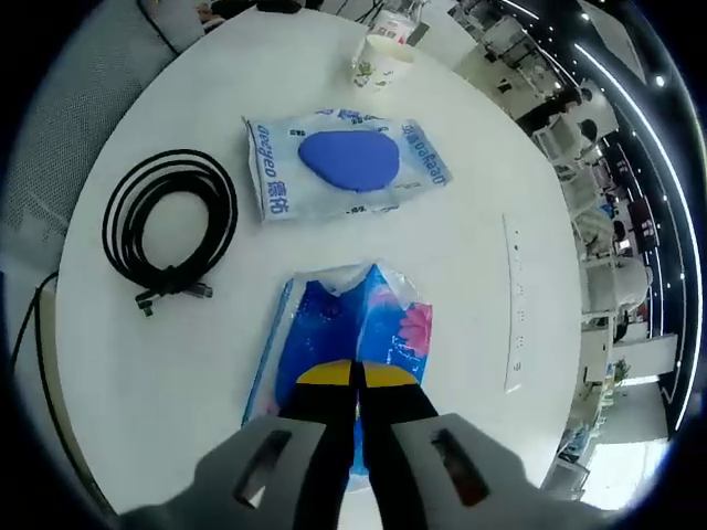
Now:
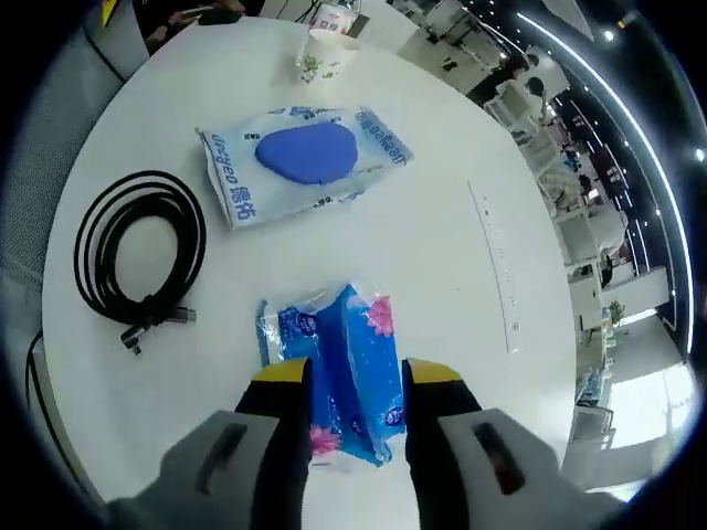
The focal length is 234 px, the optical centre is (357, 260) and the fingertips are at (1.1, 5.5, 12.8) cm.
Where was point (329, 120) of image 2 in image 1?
[376, 129]
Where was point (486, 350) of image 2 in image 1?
[484, 384]
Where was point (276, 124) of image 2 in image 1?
[323, 124]
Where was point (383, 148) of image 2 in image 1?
[426, 166]
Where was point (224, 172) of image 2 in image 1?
[264, 165]
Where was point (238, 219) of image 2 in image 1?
[270, 212]
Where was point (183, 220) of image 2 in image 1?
[217, 200]
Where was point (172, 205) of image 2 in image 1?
[208, 185]
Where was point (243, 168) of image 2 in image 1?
[283, 163]
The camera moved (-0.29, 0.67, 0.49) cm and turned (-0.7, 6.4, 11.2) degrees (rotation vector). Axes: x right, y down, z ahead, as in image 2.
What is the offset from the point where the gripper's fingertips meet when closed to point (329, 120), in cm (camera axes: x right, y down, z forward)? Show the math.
Match in image 1: (376, 129)
Lens distortion: too large to triangulate
Estimated depth ≈ 23.4 cm
Right of the camera ≈ -3.2 cm
Down from the camera ≈ -16.2 cm
Offset = (right, down, depth) - fingertips = (-3.2, -16.2, 23.4) - (1.1, 5.5, 12.8) = (-4.3, -21.7, 10.6) cm
Is that point where the fingertips would close? no
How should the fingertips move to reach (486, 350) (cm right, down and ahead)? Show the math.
Match in image 1: (484, 384)
Lens distortion: too large to triangulate
Estimated depth ≈ 25.5 cm
Right of the camera ≈ 16.8 cm
Down from the camera ≈ 11.7 cm
Offset = (right, down, depth) - fingertips = (16.8, 11.7, 25.5) - (1.1, 5.5, 12.8) = (15.7, 6.2, 12.7) cm
Is that point where the fingertips would close? no
